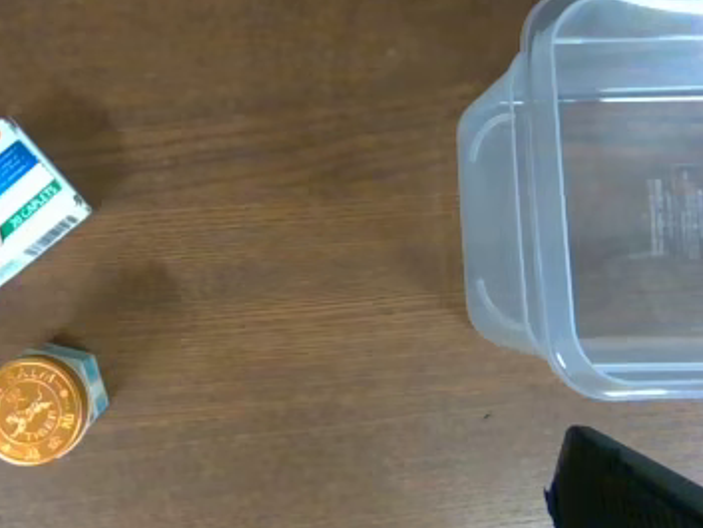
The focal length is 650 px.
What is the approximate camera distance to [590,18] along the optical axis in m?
0.232

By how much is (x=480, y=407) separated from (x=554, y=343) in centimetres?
10.5

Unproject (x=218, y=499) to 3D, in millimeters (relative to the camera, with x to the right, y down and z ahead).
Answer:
(-59, 103, 282)

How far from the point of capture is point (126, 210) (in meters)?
0.281

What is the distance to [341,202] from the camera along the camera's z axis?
0.986ft

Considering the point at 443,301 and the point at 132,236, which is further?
the point at 443,301

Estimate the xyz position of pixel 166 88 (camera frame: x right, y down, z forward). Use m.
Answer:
(-0.086, -0.081, 0.287)

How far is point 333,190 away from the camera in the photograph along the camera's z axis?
0.985ft

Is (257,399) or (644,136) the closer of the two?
(257,399)

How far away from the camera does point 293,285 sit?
0.294 metres

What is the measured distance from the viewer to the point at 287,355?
0.957ft

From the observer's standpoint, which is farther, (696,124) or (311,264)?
(696,124)

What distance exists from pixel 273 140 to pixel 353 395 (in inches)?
4.78

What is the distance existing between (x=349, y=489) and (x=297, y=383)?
52 mm

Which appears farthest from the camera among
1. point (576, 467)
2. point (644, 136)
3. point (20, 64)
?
point (644, 136)

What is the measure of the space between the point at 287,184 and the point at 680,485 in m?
0.233

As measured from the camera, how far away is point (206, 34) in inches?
11.52

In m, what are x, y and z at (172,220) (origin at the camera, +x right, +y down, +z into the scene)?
(-0.081, -0.020, 0.285)

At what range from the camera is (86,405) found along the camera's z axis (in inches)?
9.14

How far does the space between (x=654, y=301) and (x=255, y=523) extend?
0.688 ft

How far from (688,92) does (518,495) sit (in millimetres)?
207

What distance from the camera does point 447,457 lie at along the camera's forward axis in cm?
30.4

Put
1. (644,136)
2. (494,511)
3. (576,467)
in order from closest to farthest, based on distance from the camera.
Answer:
1. (576,467)
2. (494,511)
3. (644,136)
